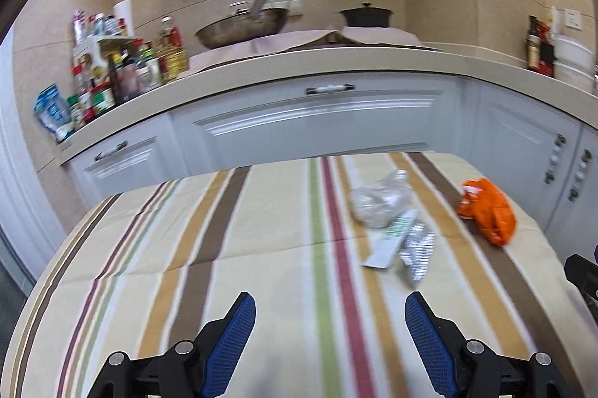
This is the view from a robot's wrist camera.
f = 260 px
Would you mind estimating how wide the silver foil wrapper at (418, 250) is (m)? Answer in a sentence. The width of the silver foil wrapper at (418, 250) is 0.028 m.
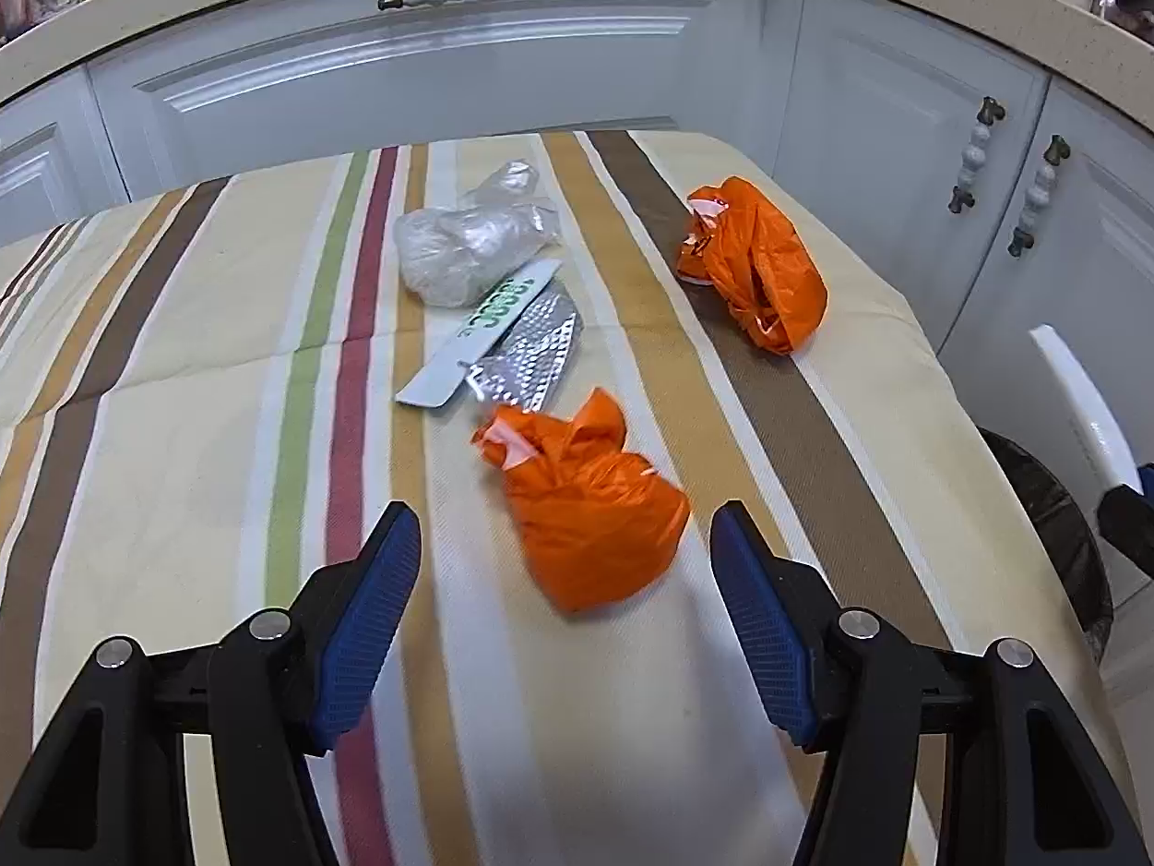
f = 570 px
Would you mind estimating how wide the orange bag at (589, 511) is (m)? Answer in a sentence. The width of the orange bag at (589, 511) is 0.038 m.
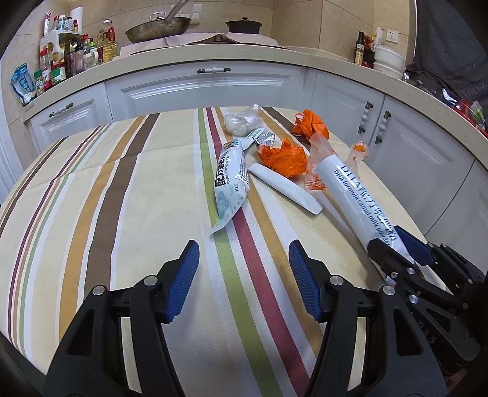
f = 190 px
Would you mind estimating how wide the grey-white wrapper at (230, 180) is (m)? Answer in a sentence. The width of the grey-white wrapper at (230, 180) is 0.034 m.
